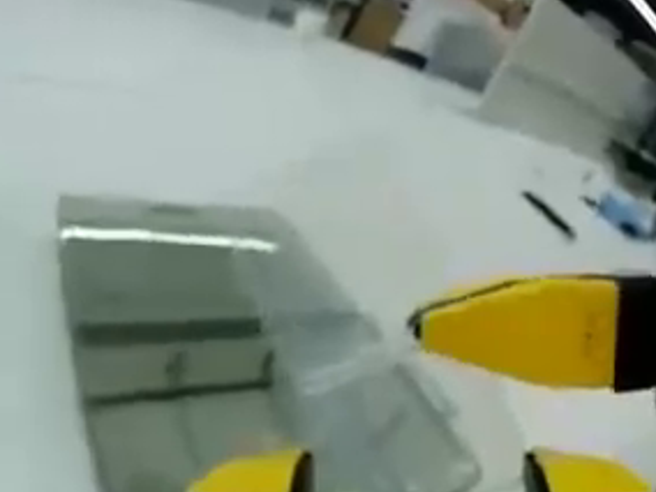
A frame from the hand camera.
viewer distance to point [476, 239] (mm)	541
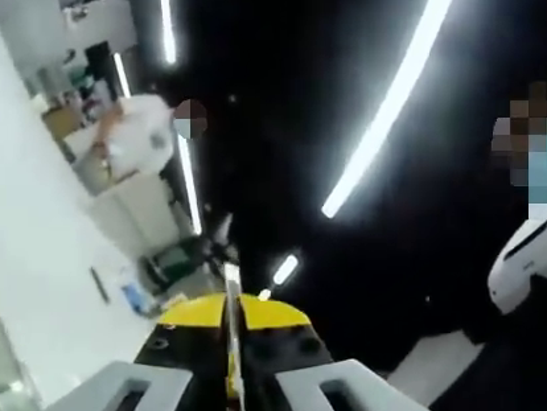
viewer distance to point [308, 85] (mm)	2753
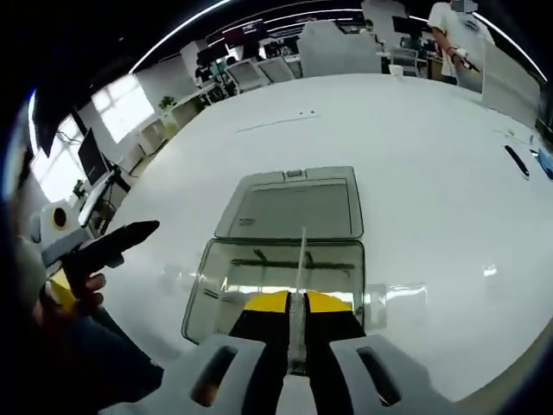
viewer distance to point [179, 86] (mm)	3775
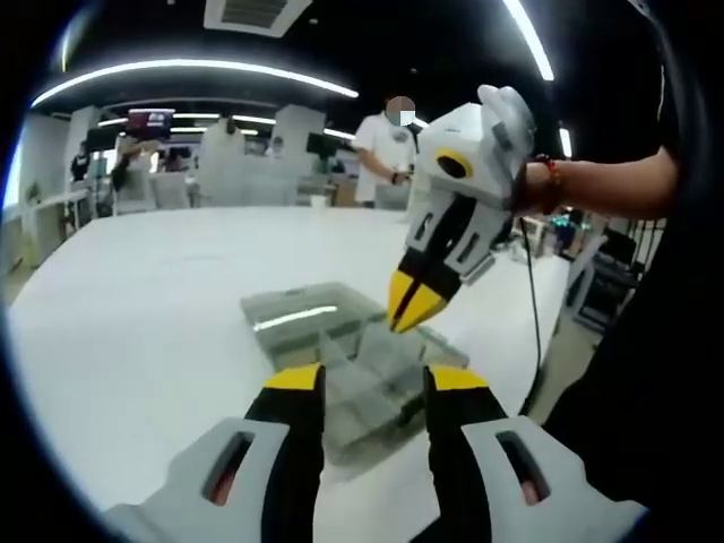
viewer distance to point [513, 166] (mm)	132
